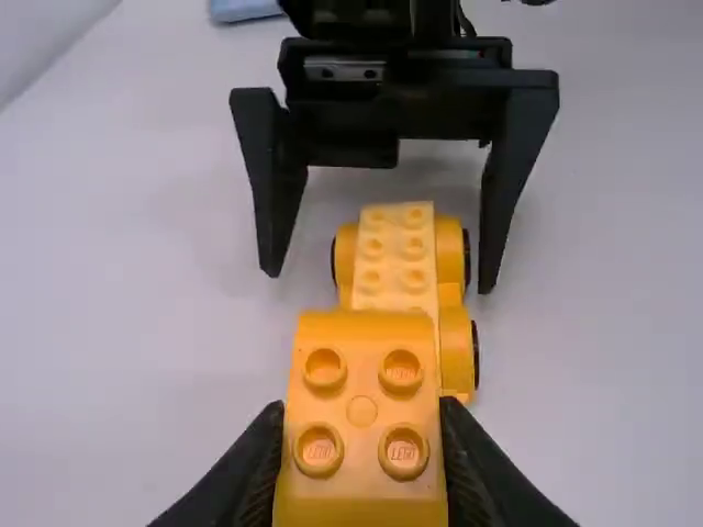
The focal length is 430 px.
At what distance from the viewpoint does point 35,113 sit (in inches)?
15.24

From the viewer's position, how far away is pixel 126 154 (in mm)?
320

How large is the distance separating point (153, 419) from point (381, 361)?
0.140 m

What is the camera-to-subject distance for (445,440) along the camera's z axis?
0.079 meters

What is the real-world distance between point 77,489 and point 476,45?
24.1cm

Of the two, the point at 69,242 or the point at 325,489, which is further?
the point at 69,242

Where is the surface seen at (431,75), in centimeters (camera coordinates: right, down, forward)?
(2.8, -7.8, 17.3)

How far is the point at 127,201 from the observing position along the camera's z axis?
11.16 inches

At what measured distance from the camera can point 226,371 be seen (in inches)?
7.61

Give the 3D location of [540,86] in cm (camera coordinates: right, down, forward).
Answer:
(6.9, -7.0, 16.4)

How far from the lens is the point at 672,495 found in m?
0.140

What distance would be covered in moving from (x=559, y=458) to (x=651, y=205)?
14.0cm

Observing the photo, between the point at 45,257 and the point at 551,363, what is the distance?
11.41 inches

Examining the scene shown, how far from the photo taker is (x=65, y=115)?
14.80 inches

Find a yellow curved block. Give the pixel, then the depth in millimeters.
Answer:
[363,434], 84 millimeters

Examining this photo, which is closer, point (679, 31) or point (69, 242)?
point (69, 242)

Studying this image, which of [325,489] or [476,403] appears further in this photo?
[476,403]

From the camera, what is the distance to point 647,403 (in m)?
0.158
